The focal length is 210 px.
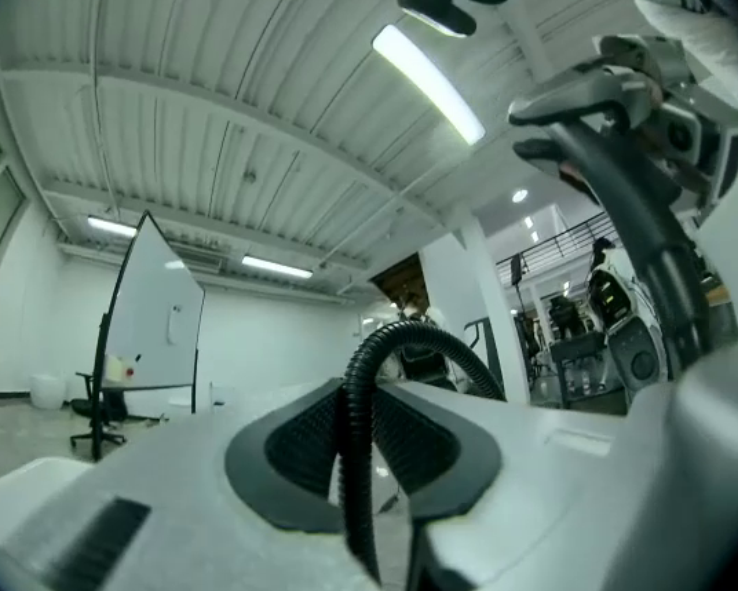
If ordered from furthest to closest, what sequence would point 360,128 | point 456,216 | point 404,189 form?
point 456,216 > point 404,189 > point 360,128

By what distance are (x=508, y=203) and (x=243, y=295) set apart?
4.759m

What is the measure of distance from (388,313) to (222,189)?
4.662m

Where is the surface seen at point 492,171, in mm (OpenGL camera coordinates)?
(1561, 1506, -2145)

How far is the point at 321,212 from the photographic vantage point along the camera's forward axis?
8.424 ft

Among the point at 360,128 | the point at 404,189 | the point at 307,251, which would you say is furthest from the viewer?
the point at 307,251

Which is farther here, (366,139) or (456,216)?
(456,216)

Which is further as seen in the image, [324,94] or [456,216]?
[456,216]

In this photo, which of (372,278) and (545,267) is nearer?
(372,278)

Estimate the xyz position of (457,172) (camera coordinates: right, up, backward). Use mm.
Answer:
(1083, 1441, -2158)

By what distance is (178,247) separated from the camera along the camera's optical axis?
2.354 m

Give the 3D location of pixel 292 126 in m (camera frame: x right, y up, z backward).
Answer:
(-0.639, 1.456, -1.386)

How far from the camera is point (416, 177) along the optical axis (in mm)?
2188

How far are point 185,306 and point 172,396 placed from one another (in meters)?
2.037

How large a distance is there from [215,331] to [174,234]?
1.763 metres

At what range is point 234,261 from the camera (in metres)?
3.265

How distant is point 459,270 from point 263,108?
10.207 feet

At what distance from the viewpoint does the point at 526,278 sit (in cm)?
629.1

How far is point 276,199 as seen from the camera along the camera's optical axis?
2.205 metres

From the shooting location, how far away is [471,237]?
2.437 metres

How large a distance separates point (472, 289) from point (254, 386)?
13.015 ft

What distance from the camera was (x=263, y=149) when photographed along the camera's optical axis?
157.9 centimetres

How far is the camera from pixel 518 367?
188.2cm
